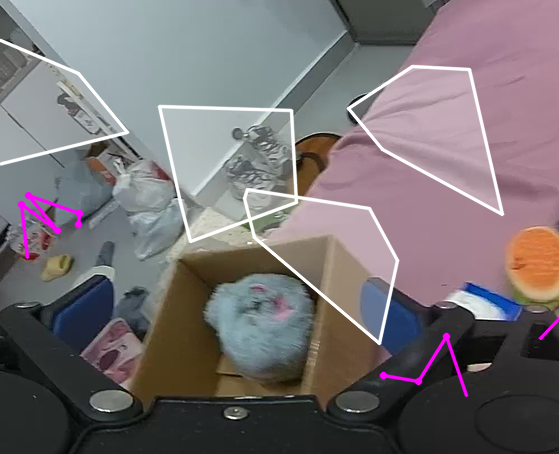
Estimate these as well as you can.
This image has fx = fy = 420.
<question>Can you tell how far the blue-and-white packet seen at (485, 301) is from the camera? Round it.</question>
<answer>23 cm from the camera.</answer>
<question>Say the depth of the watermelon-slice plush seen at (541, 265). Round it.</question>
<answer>Estimated at 23 cm.</answer>
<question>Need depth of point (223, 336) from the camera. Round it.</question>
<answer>Its depth is about 30 cm.</answer>
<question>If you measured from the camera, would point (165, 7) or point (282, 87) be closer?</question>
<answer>Looks like point (165, 7).</answer>
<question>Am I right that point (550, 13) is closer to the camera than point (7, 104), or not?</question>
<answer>yes</answer>
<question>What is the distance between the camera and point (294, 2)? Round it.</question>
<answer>The camera is 131 cm from point (294, 2).</answer>
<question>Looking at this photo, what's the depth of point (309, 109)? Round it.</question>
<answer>Roughly 141 cm from the viewpoint.</answer>
